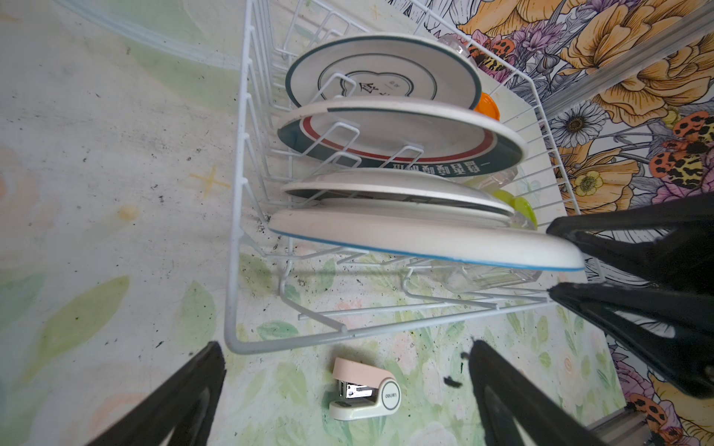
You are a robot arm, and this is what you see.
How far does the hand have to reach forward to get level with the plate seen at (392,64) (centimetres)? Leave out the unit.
16.4
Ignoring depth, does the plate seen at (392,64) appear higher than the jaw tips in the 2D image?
yes
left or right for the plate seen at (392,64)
right
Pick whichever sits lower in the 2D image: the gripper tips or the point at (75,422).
the point at (75,422)
